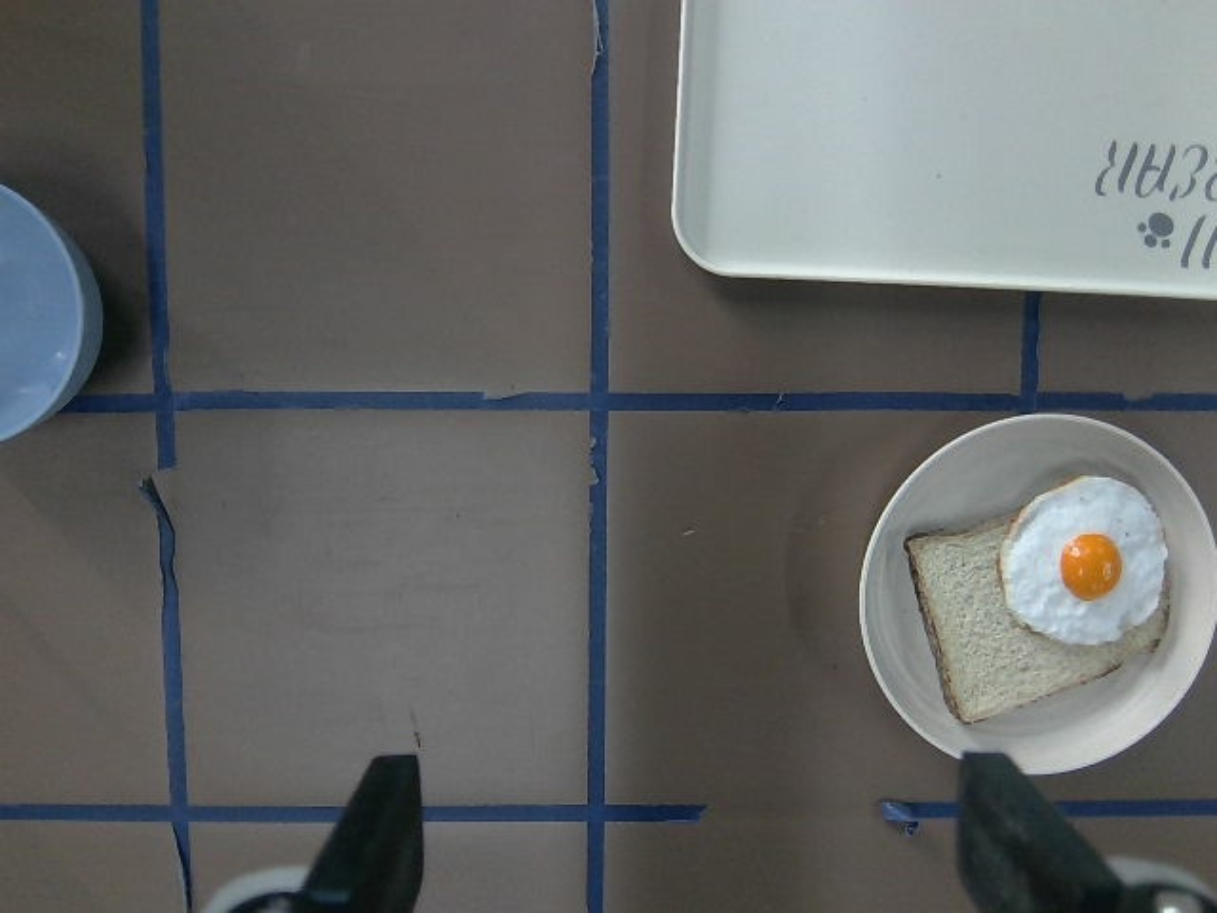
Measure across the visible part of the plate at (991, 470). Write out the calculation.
True size ~ 19.8 cm
Opposite edges: (1038, 415), (1038, 773)
Size in pixels = 773 - 415 = 358 px
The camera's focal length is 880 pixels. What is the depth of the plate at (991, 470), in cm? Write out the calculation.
Distance = focal length * true size / size in pixels = 880 * 19.8 / 358 = 48.7 cm
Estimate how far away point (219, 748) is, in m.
0.503
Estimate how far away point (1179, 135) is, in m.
0.482
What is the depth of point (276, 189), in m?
0.476
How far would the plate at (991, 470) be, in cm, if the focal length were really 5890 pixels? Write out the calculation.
Distance = focal length * true size / size in pixels = 5890 * 19.8 / 358 = 325.8 cm
